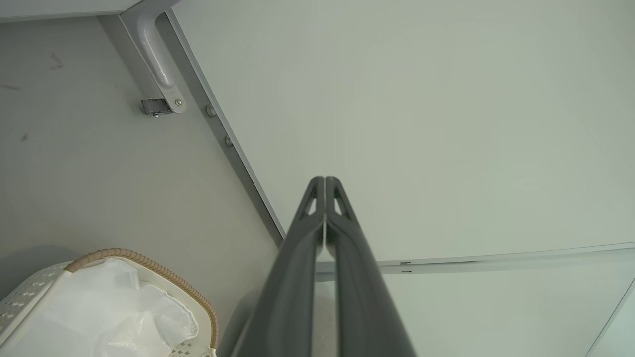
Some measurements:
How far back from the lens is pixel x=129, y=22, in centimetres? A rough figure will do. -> about 43 cm
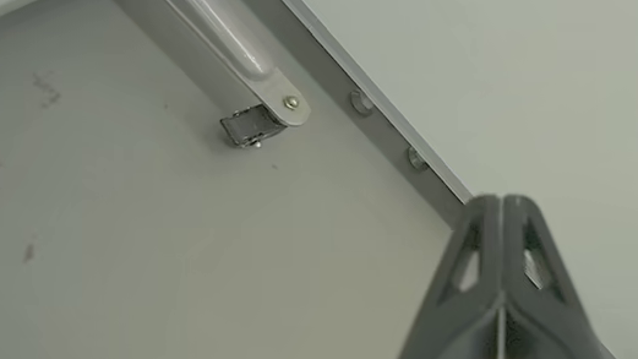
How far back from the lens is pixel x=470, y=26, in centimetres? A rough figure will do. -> about 61 cm
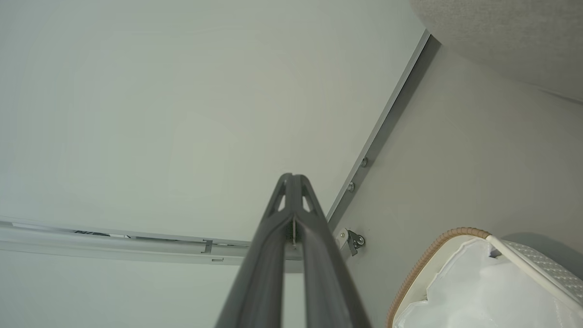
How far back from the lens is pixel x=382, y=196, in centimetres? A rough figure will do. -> about 73 cm
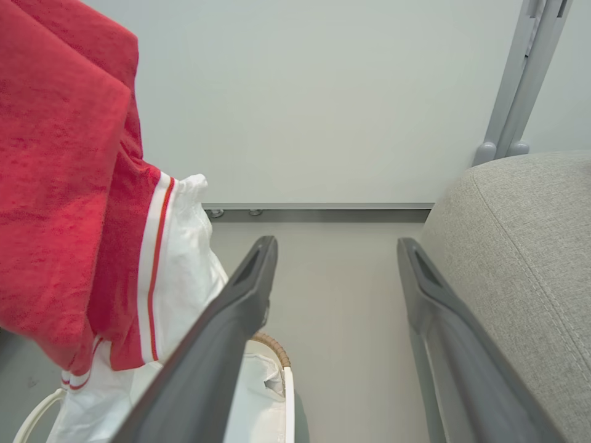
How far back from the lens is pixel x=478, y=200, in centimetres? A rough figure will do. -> about 32 cm
